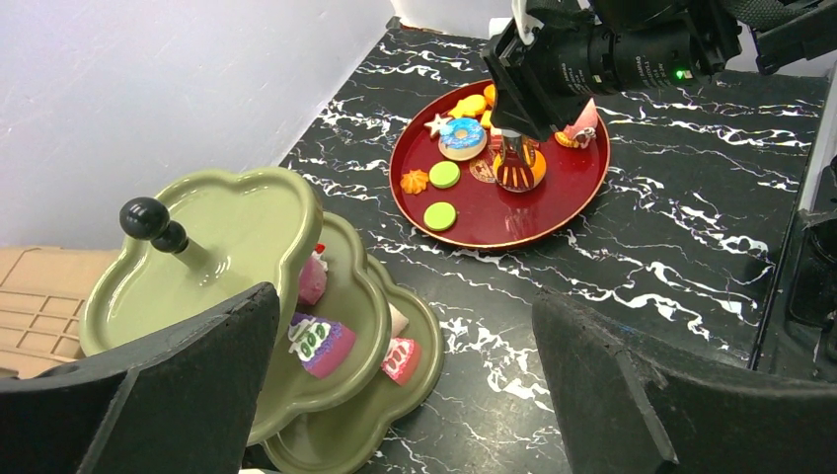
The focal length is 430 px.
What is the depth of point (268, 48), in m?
0.692
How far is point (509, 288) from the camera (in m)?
0.516
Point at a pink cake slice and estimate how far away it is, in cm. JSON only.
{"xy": [402, 359], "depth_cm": 46.7}
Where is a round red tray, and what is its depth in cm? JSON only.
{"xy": [503, 219], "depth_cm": 56.0}
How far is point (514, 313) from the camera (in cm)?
49.9
